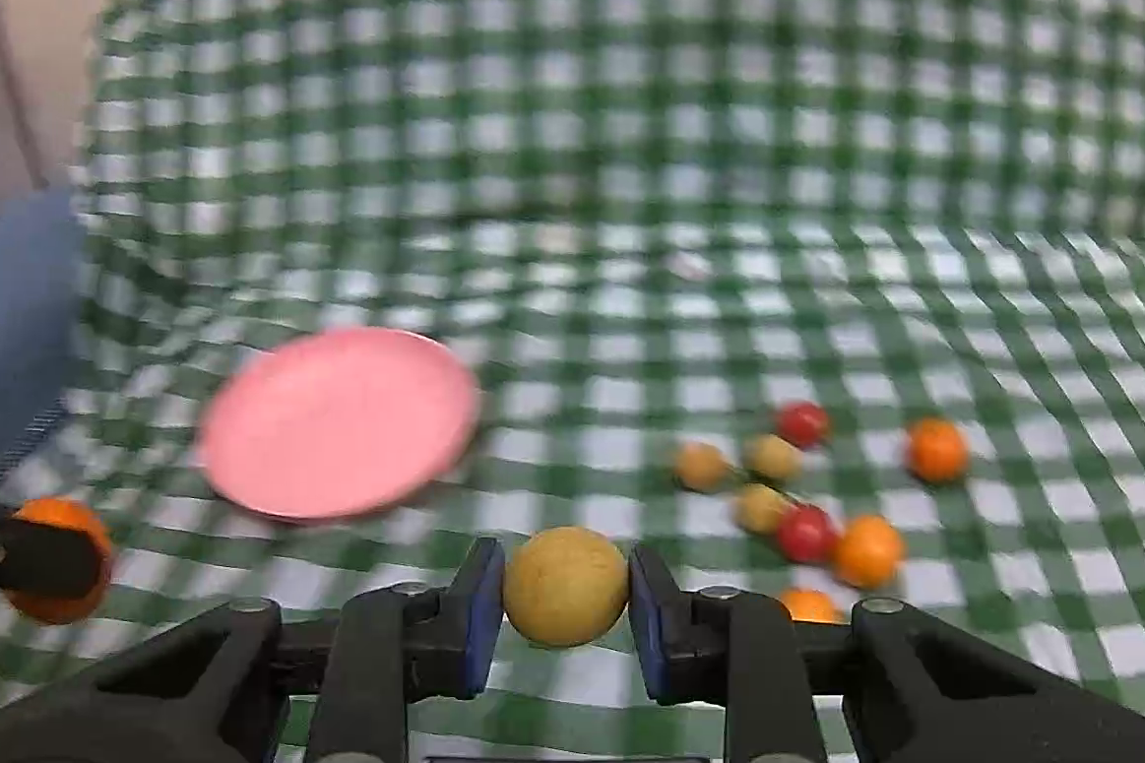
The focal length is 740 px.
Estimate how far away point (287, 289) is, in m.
0.67
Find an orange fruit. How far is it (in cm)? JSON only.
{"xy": [868, 551], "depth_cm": 35.6}
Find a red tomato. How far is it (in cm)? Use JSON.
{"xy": [808, 529], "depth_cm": 38.3}
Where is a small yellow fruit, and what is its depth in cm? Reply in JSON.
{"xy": [567, 587], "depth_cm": 12.2}
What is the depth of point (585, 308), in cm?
60.7
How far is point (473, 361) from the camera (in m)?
0.57
